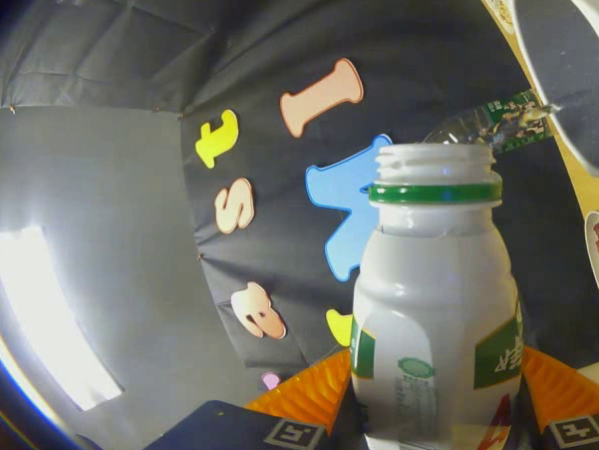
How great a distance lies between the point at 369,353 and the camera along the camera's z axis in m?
0.089

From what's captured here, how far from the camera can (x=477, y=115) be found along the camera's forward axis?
0.265 m

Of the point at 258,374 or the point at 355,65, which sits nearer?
the point at 355,65

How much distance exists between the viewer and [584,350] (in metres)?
0.485

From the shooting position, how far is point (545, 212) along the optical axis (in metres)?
0.541

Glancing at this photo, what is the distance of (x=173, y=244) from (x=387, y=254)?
150.4cm

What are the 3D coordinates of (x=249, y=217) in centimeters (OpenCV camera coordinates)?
(-17.6, -2.9, 113.1)

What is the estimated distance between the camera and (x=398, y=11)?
27.43 inches

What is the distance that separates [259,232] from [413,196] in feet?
3.410

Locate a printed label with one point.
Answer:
[503,122]

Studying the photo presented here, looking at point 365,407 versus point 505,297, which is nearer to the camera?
point 505,297

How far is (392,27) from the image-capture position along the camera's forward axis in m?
0.724

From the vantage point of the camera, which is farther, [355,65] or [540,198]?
[355,65]

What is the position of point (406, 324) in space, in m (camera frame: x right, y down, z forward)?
(0.026, 0.030, 0.078)

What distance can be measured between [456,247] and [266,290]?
1081 mm

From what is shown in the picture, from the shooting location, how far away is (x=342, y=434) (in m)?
0.082

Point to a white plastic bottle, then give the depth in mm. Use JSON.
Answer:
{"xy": [433, 321], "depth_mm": 75}

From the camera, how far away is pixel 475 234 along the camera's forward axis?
7.7 centimetres

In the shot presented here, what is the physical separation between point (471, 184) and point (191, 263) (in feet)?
4.879
